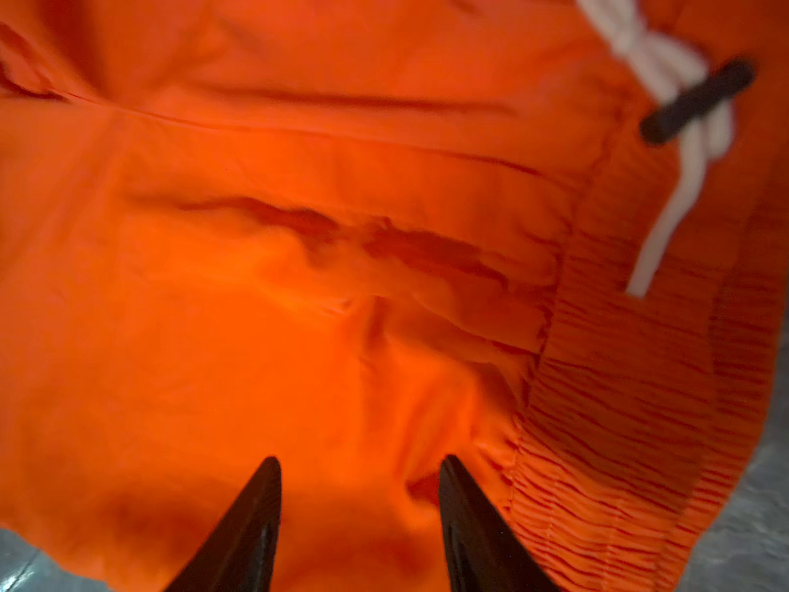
Compute the distance between the fingertips and the orange cloth @ (254, 229).
a: 0.09 m
b: 0.02 m
c: 0.18 m
d: 0.05 m
a
Relative to the gripper, how far over to the left or right is the white drawstring @ (668, 66)?
a: left: 0.09 m
b: right: 0.09 m
b
Along the direction of approach, how far does the white drawstring @ (668, 66) lie ahead of the tips?
a: 0.05 m
b: 0.02 m
c: 0.01 m
a
Quick one: in the hand's frame, is the white drawstring @ (668, 66) up or down from the tool line, and how far?
a: down: 0.10 m
b: up: 0.10 m
b
